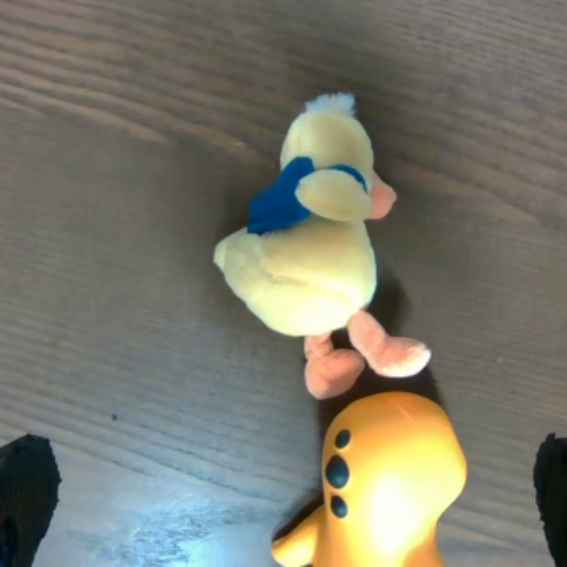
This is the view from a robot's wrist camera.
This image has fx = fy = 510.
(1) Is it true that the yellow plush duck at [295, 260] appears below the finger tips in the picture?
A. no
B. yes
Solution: A.
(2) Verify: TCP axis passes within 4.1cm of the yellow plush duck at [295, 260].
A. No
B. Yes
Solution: B.
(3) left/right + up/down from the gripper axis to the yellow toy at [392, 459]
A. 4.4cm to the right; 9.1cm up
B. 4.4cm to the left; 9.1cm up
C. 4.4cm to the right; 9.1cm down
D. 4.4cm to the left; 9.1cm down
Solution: C.
